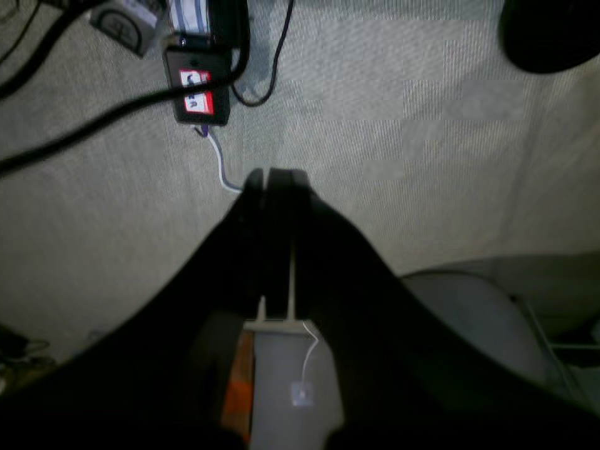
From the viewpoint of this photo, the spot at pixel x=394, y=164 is 74.4 centimeters away.
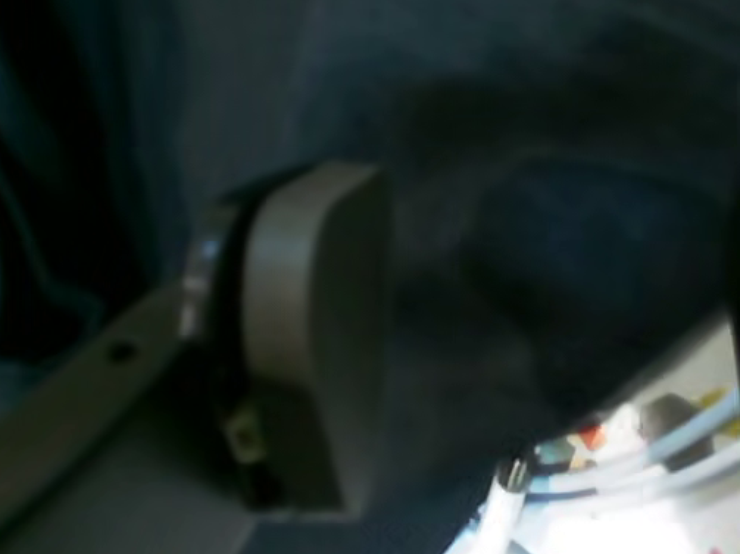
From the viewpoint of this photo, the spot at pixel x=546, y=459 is 15.4 centimeters away.
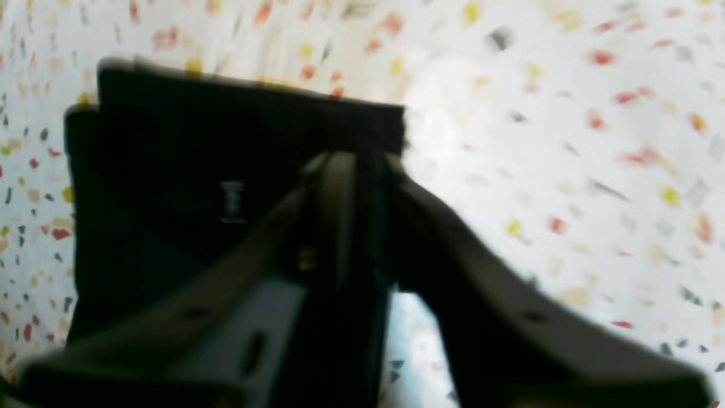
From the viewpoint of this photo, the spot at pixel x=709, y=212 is 17.7 centimeters away.
